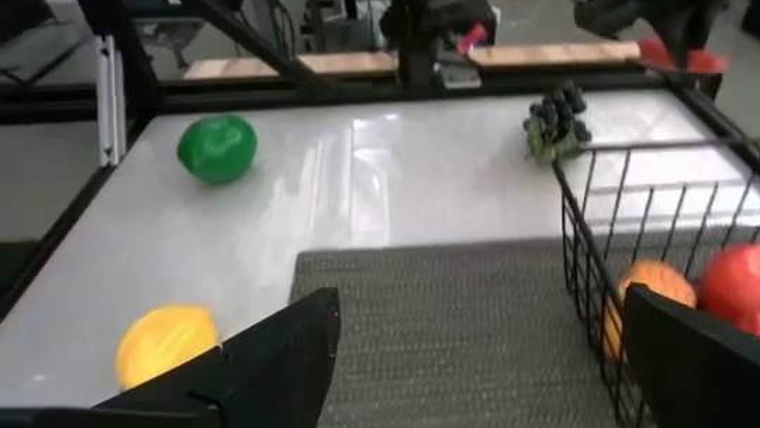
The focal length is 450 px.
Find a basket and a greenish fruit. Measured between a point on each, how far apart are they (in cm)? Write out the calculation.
Basket: pixel (726, 202), depth ≈ 47.7 cm
Greenish fruit: pixel (217, 144), depth ≈ 46.3 cm
Difference across the image ≈ 53.6 cm
Depth difference = 47.7 - 46.3 = 1.4 cm
Total distance = √(difference across the image² + depth difference²) = √(53.6² + 1.4²) = 53.6 cm
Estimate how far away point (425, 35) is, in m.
0.592
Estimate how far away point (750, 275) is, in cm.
31.1
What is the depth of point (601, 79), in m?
0.662
